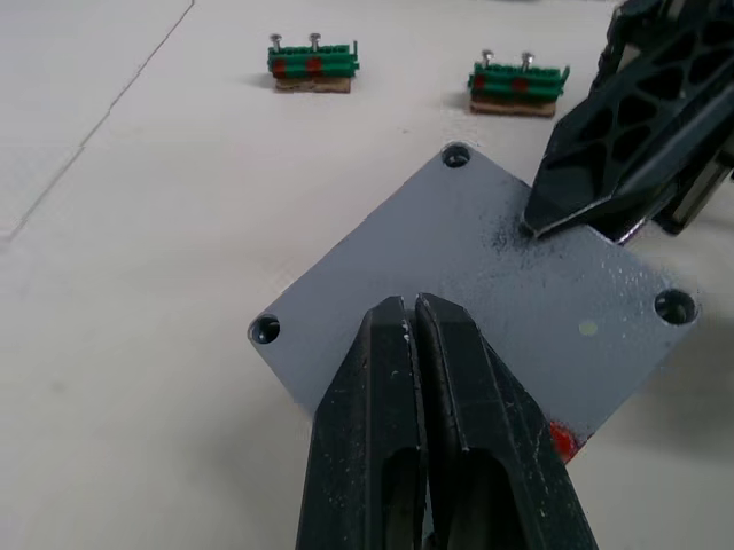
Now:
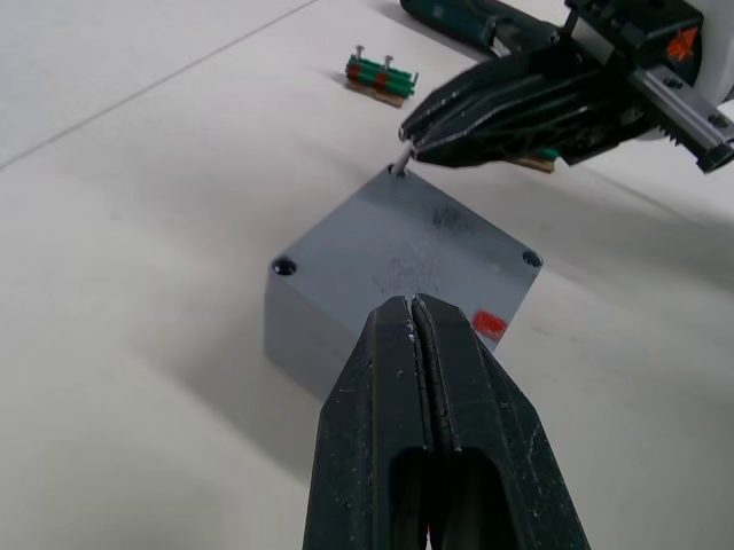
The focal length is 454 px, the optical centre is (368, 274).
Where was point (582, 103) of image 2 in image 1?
moved
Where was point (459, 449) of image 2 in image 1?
on the gripper
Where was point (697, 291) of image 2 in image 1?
out of view
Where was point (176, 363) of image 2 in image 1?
[211, 531]
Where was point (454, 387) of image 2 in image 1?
on the gripper
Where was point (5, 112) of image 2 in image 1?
out of view
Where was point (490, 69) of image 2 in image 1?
moved
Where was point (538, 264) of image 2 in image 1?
moved
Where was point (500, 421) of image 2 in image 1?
on the gripper
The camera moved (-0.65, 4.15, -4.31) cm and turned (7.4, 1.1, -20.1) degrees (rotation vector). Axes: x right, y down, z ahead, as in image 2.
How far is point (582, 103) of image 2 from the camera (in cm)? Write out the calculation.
Same point in image 1: it moved, so can't triangulate
Estimated depth ≈ 15.3 cm
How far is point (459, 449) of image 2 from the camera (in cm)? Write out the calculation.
Same point in image 1: it moves with the camera, so can't triangulate
Estimated depth ≈ 5.6 cm
